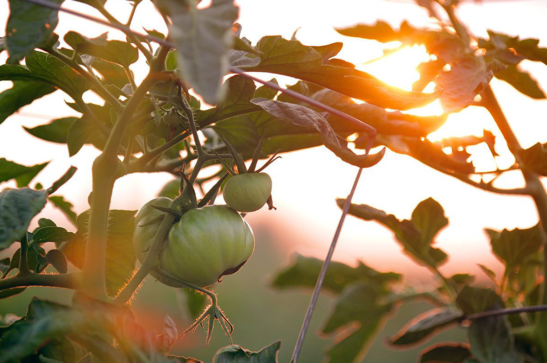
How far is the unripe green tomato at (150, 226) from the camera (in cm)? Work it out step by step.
Endpoints: (169, 198), (138, 262)
Real span ≈ 4.7 cm
Span in pixels = √((169 - 138)² + (262 - 198)²) = 71 px
Focal length ≈ 1910 px
Depth = focal length × real span / span in pixels = 1910 × 4.7 / 71 = 126.4 cm
